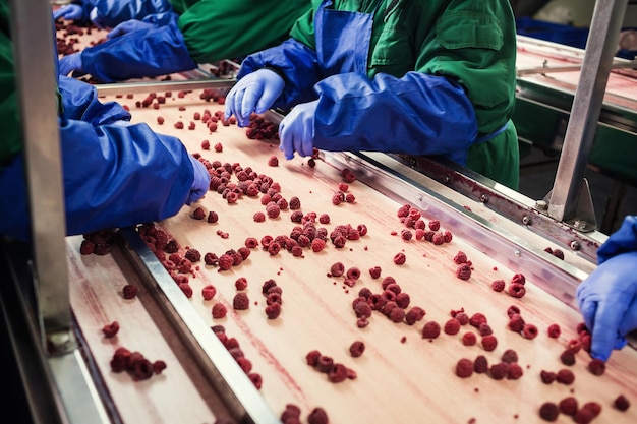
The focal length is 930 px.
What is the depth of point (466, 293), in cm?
144.9
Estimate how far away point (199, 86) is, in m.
2.309
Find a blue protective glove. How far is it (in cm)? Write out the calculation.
Location: (253, 95)
Edge pixels: (226, 117), (278, 74)
Apparent span = √((278 - 226)² + (117 - 74)²) = 67 px
Actual span ≈ 14.7 cm
Distance = focal length × actual span / apparent span = 930 × 14.7 / 67 = 204.0 cm
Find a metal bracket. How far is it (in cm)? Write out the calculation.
Location: (580, 210)
Edge pixels: (538, 201), (596, 218)
Apparent span = √((596 - 538)² + (218 - 201)²) = 60 px
Actual span ≈ 10.0 cm
Distance = focal length × actual span / apparent span = 930 × 10.0 / 60 = 155.0 cm
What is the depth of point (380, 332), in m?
1.364
